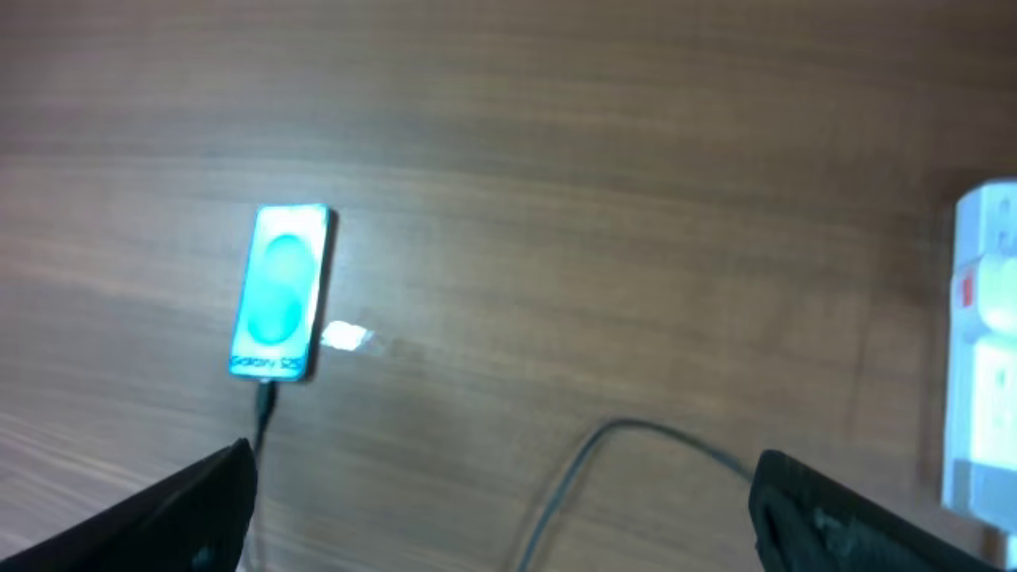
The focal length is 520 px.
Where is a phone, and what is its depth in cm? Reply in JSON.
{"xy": [280, 310], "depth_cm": 41.5}
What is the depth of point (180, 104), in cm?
50.0
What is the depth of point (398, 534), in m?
0.36
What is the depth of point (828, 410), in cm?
32.9
